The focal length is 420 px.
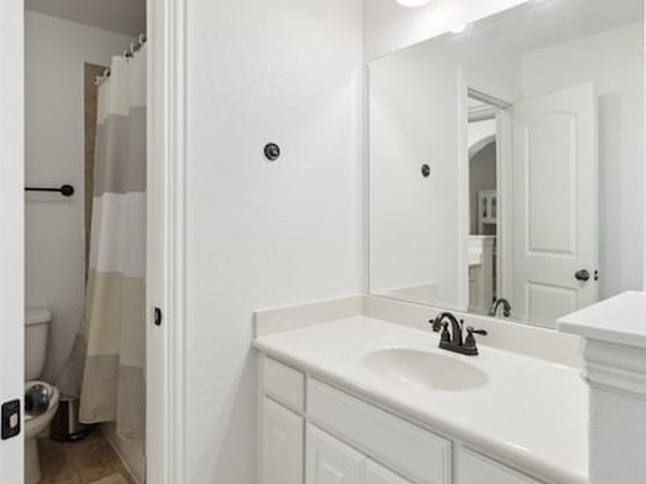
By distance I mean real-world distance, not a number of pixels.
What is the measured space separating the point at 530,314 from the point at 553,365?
193 mm

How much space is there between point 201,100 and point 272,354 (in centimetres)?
91

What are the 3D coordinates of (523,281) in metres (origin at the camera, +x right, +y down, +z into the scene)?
(0.71, 0.14, 1.41)

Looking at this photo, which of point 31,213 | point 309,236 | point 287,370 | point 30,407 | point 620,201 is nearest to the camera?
point 30,407

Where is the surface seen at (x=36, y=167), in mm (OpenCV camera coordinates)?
(-1597, -429, 2495)

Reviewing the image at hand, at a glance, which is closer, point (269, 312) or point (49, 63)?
point (269, 312)

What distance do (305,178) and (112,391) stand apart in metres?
1.38

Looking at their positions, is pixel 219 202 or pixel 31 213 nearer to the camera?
pixel 219 202

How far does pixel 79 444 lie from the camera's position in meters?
2.49

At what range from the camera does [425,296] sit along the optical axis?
1749 millimetres

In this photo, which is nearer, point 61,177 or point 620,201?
point 620,201

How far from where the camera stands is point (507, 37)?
4.60 feet

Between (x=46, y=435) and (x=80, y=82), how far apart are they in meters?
2.05

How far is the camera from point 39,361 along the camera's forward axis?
7.80 feet

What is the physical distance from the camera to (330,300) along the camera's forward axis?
1.83 meters

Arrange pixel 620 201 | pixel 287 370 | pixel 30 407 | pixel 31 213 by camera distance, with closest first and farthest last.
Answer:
pixel 30 407
pixel 620 201
pixel 287 370
pixel 31 213

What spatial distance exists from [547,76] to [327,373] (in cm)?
120

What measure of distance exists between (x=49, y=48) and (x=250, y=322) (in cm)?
211

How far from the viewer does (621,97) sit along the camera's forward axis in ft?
3.76

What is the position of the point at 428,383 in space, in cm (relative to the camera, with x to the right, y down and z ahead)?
(37, 48, 142)

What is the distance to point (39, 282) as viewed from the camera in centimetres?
253

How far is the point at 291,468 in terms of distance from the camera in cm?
144

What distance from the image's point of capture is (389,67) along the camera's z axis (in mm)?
1824
